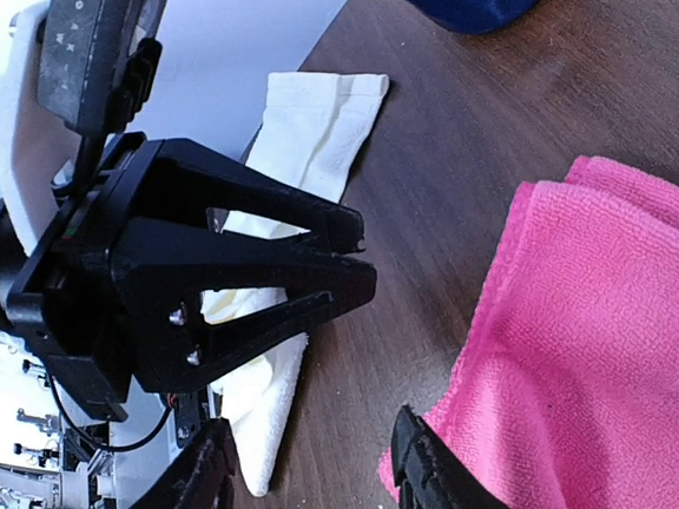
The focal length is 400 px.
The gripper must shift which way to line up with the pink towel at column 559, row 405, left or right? Right.
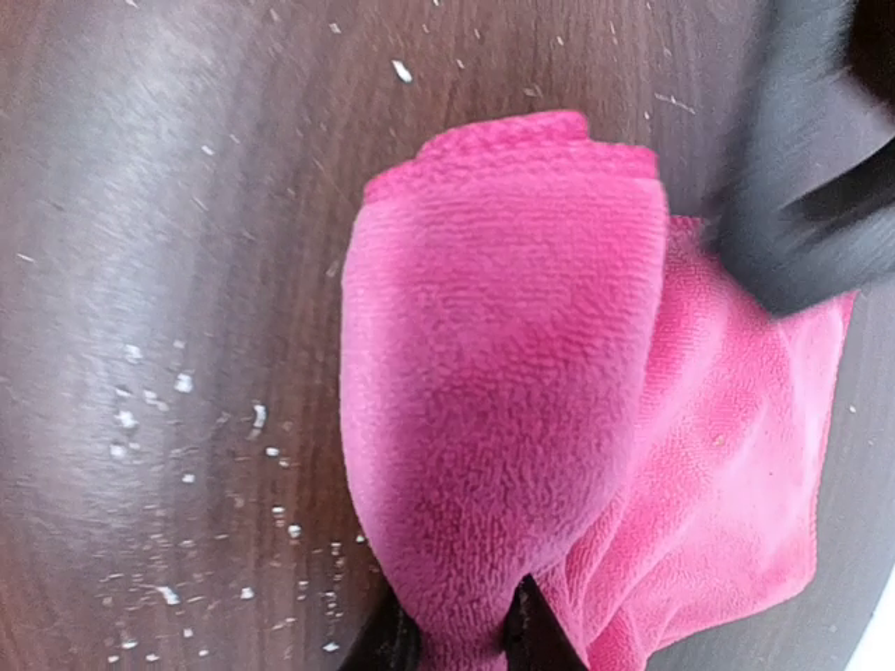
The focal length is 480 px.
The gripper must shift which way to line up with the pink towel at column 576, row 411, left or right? Right.
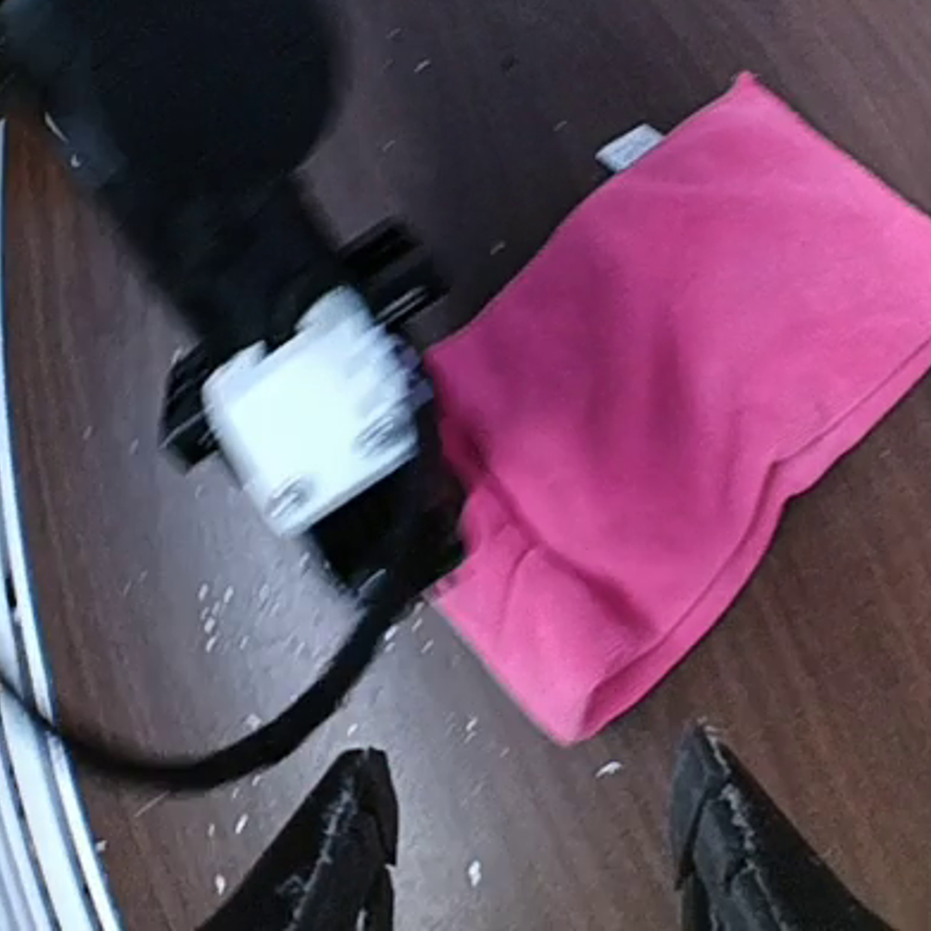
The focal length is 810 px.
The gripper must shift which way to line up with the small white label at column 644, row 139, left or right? Right.
